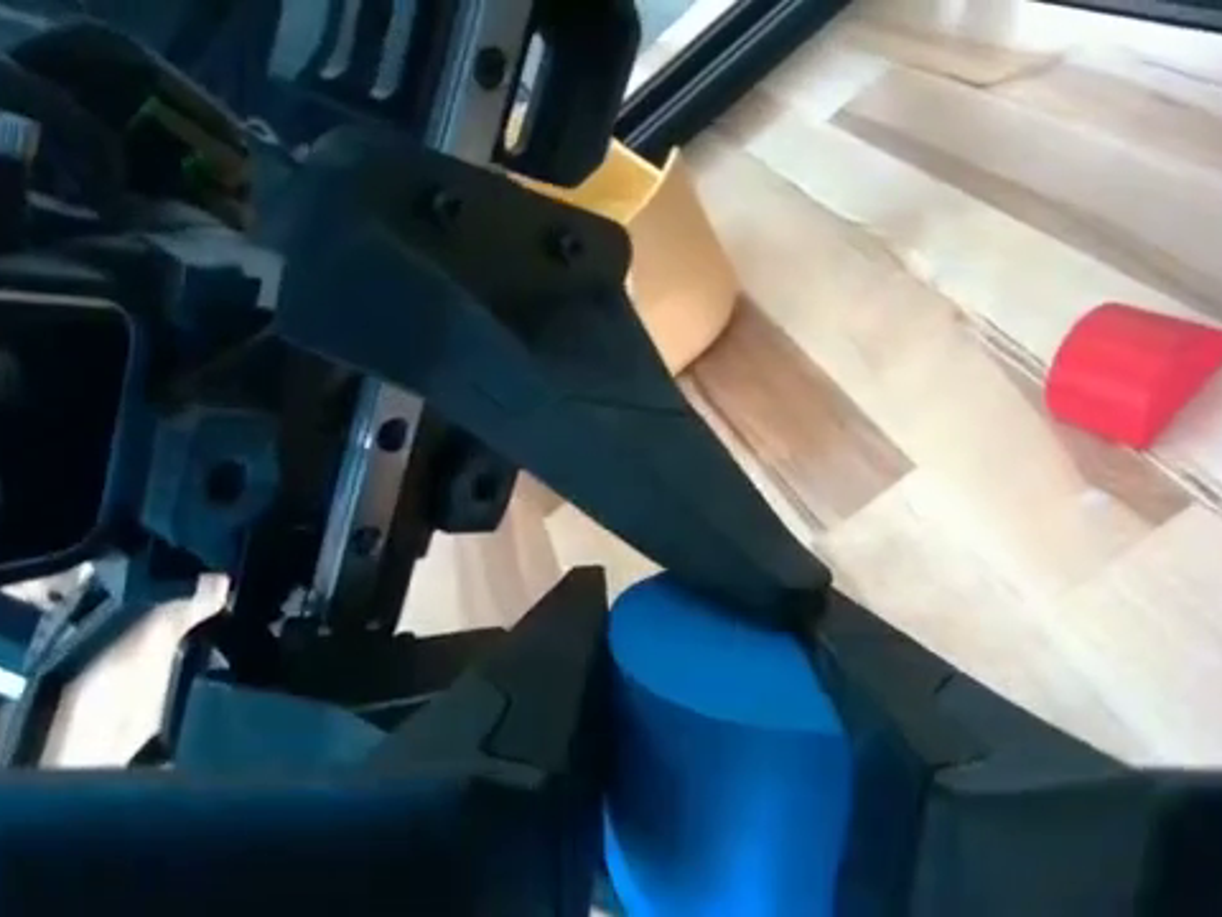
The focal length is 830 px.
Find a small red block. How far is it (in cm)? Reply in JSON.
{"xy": [1136, 360], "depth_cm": 21.6}
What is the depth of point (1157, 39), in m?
0.306
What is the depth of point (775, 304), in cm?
35.5
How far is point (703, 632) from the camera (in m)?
0.089
